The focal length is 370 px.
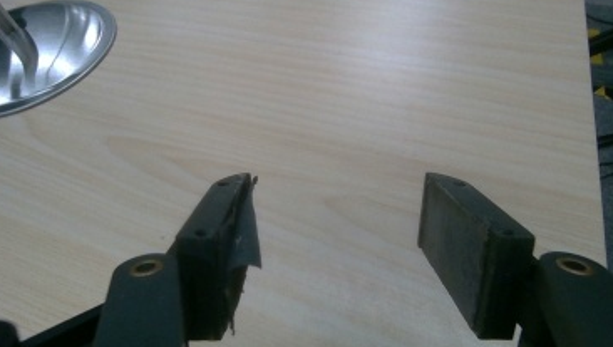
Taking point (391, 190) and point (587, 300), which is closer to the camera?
point (587, 300)

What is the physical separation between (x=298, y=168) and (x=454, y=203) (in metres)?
0.133

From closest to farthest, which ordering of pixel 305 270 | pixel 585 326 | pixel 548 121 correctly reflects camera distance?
pixel 585 326 < pixel 305 270 < pixel 548 121

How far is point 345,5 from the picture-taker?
0.972 feet

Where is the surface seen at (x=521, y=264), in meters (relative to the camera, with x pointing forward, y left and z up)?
(0.069, -0.041, -0.017)

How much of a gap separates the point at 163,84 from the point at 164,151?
63 mm

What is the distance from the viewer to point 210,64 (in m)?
0.269

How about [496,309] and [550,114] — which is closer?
[496,309]

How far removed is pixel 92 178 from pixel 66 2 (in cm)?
20.4

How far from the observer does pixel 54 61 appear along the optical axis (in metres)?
0.281

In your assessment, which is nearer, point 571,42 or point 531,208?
point 531,208

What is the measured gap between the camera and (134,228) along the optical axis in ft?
0.646

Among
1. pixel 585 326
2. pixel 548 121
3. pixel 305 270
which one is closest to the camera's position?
pixel 585 326

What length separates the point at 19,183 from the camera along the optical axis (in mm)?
221

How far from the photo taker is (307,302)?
16.7 centimetres

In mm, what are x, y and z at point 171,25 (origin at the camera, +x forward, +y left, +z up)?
(301, 112, 122)

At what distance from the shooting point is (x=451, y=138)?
0.213m

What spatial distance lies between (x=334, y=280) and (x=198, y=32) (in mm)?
227

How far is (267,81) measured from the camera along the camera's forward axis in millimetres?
253

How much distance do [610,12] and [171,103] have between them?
1.470 metres

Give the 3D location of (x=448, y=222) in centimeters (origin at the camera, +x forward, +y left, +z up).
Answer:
(8.6, -3.3, -1.1)

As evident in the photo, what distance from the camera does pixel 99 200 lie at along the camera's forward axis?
0.687 ft

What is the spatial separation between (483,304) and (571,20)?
0.281 meters
